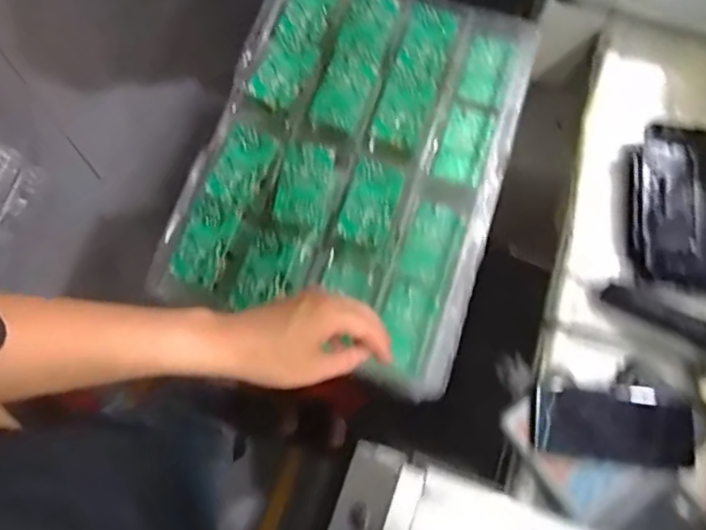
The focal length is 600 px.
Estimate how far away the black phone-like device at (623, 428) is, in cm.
63.9
